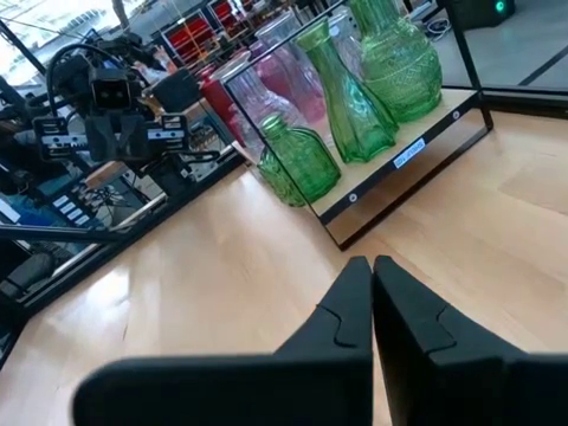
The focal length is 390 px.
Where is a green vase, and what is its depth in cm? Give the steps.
Position in the image: (361, 122)
Edge pixels: (302, 35), (377, 154)
Apparent span = sqrt((377 - 302)^2 + (154 - 35)^2) = 141 px
Physical span ≈ 12.6 cm
Depth = focal length * physical span / apparent span = 390 * 12.6 / 141 = 34.9 cm
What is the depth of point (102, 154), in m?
0.494
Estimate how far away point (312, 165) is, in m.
0.354
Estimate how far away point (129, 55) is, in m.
0.562
